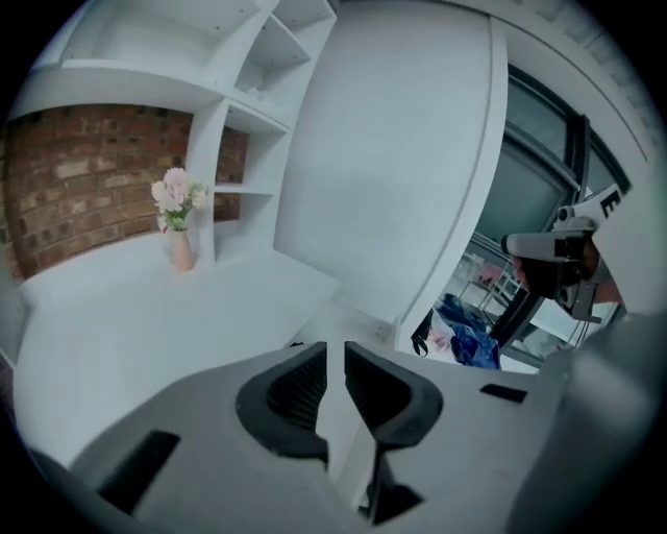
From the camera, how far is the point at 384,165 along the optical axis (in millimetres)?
686

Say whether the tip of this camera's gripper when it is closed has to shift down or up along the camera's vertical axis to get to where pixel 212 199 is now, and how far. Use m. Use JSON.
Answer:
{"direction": "up", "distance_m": 0.241}

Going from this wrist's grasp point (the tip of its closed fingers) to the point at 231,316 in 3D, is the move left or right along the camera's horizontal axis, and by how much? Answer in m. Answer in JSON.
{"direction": "left", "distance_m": 0.253}

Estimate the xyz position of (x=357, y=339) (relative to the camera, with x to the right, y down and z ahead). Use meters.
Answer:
(0.087, 0.261, 0.532)

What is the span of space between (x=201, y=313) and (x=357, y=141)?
37.88 inches

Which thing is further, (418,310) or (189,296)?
(418,310)

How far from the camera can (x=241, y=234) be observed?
26.96 inches

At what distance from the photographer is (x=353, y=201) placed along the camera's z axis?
2.635 ft

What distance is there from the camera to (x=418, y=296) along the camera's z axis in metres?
0.829

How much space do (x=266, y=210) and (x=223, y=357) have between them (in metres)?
0.565

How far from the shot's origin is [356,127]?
2.171 ft

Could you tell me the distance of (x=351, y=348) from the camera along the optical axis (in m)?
0.098

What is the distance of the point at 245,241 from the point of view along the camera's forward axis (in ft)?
2.159

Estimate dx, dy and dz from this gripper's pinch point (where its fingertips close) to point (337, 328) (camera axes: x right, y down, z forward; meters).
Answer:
(0.004, 0.173, 0.449)

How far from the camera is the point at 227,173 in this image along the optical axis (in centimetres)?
60.3

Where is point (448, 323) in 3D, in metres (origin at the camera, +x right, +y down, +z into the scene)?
(0.993, 0.494, 1.144)

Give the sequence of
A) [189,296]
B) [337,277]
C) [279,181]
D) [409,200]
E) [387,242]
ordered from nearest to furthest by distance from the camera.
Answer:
1. [189,296]
2. [279,181]
3. [409,200]
4. [387,242]
5. [337,277]

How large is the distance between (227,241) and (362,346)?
2.316 feet

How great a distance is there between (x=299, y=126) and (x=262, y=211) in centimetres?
63.0

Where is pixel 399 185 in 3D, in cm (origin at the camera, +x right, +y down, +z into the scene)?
(32.4, -40.3, 69.1)

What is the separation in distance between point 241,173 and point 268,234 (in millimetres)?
371

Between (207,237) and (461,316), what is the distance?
1791 millimetres

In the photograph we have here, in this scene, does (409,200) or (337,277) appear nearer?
(409,200)

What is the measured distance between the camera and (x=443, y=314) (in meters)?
1.263

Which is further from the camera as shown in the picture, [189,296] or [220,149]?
[220,149]

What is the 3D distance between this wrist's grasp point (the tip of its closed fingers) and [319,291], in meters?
0.415

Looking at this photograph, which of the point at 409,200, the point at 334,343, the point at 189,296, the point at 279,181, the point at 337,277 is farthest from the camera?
the point at 337,277
